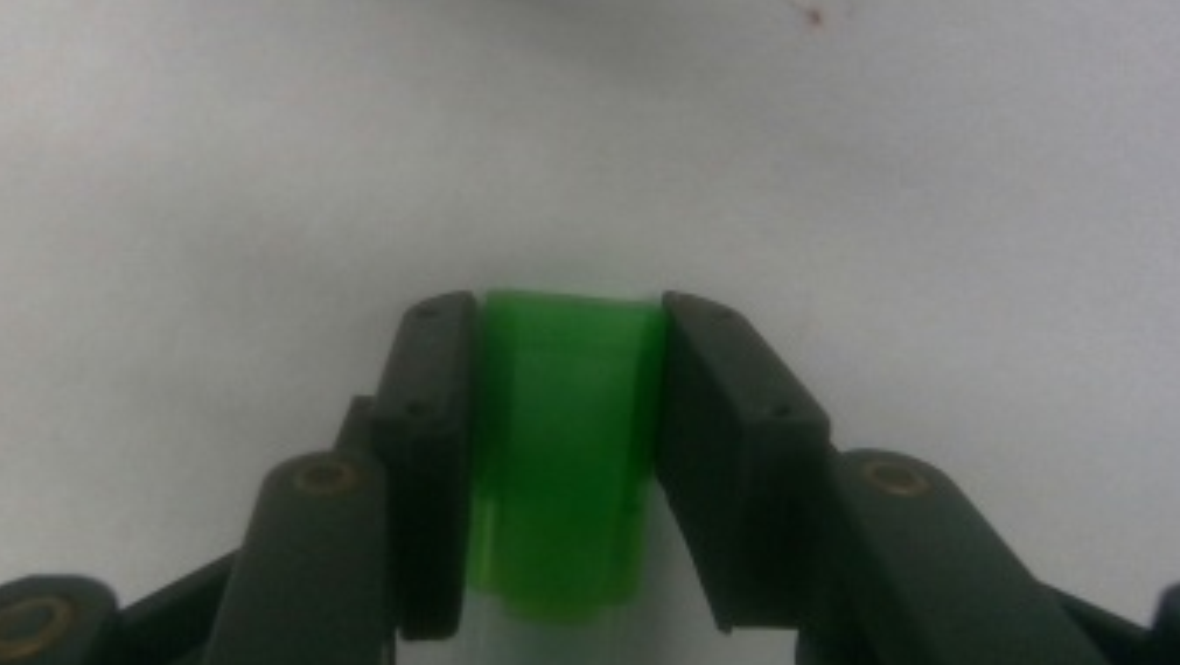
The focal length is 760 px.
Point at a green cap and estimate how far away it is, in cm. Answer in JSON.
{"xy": [568, 348], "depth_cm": 8.6}
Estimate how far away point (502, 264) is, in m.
0.111
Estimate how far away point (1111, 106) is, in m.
0.108
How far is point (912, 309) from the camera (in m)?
0.111
